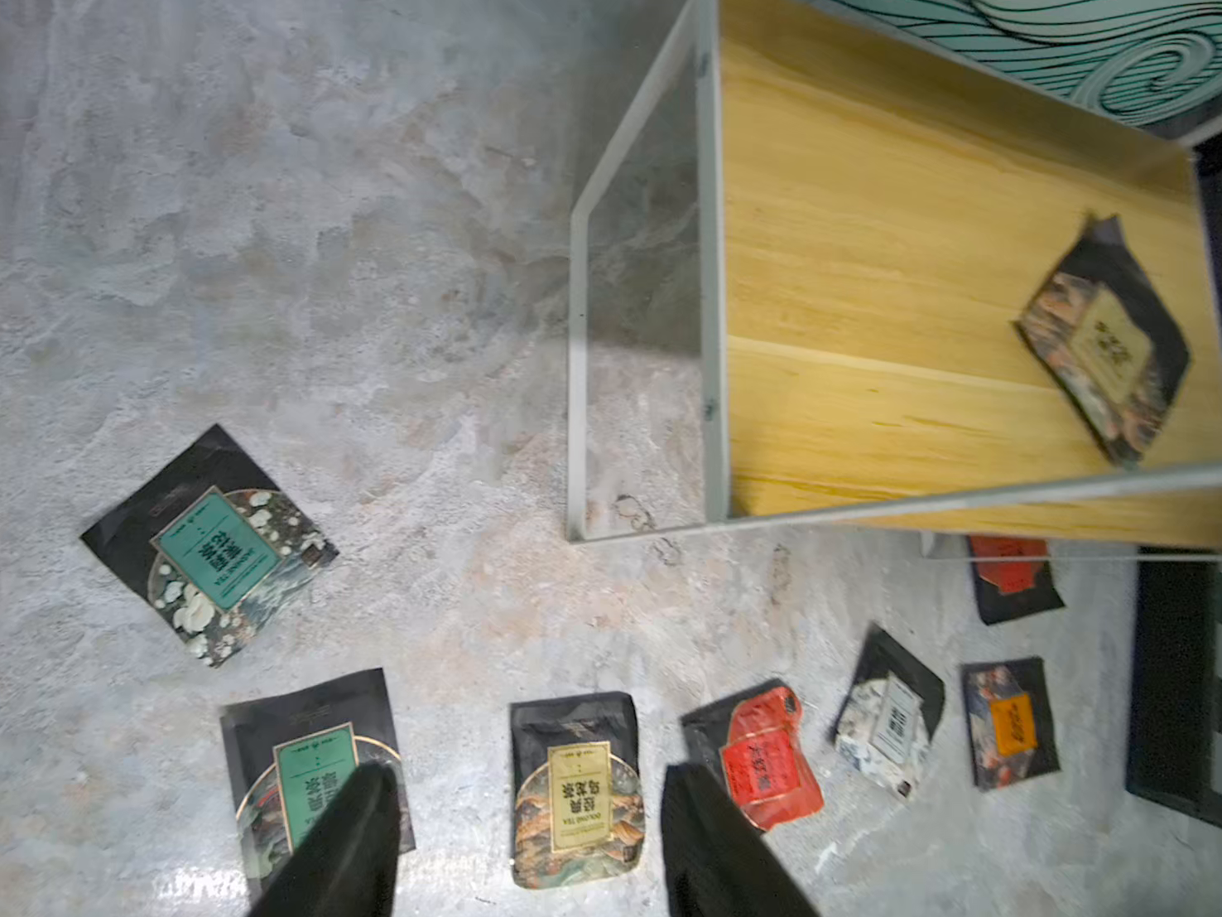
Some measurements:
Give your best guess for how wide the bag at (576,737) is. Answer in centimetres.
My estimate is 7.6 centimetres.
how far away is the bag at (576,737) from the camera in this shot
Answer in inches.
Somewhere near 12.7 inches.
